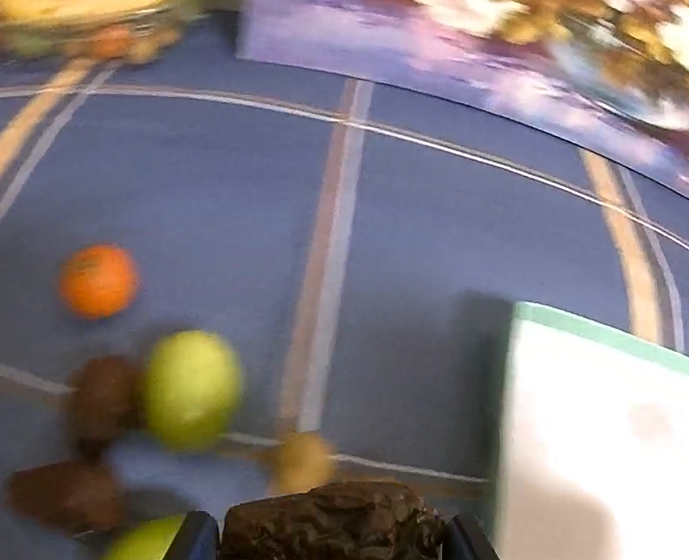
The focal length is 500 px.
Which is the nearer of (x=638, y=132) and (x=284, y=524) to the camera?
(x=284, y=524)

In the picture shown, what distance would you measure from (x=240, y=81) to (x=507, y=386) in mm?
283

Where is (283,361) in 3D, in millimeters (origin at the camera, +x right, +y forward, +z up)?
(-28, 226, -37)

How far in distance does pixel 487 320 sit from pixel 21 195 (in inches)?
11.16

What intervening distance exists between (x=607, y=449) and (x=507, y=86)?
0.282m

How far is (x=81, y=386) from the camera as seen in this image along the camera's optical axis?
17.4 cm

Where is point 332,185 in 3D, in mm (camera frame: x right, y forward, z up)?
(-7, 294, 57)

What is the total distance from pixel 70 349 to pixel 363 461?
0.148 metres

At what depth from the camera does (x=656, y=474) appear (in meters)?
0.228

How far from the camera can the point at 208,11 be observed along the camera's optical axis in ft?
1.312

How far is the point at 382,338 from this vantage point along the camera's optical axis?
0.242 m

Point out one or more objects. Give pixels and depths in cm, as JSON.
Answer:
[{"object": "small brown fruit", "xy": [306, 461], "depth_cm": 18.4}, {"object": "blue checked tablecloth", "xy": [398, 211], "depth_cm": 29.1}, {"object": "dark wrinkled wrapped date", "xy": [330, 551], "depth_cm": 9.6}, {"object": "white tray", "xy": [640, 469], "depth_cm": 22.7}]

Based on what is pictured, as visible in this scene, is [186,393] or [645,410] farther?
[645,410]

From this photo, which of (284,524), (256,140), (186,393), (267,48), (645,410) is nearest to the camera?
(284,524)

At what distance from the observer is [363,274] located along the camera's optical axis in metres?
0.261

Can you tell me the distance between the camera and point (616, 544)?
0.656ft

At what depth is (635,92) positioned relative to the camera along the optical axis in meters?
0.347

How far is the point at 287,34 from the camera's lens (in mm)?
355
